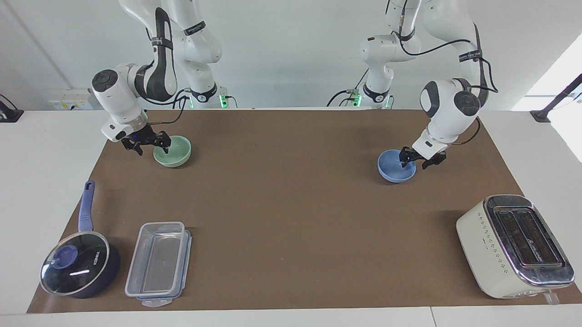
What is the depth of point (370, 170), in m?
1.067
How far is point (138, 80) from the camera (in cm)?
79.1
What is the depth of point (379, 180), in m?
1.040
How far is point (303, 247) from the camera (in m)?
0.889
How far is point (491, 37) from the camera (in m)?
1.668
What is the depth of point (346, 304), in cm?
79.2
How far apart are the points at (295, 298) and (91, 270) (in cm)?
57.3
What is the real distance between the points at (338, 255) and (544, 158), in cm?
96.4
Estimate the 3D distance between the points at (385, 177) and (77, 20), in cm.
176.3
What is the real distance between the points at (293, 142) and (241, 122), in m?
0.248
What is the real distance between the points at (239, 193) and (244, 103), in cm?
118.0
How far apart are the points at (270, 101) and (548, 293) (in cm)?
173.1
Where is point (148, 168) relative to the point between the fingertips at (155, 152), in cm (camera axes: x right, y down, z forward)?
-3.3, 6.1, 1.4
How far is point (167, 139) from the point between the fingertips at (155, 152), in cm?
10.8
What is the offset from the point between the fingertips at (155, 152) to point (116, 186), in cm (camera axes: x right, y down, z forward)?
-12.2, 12.5, -3.5
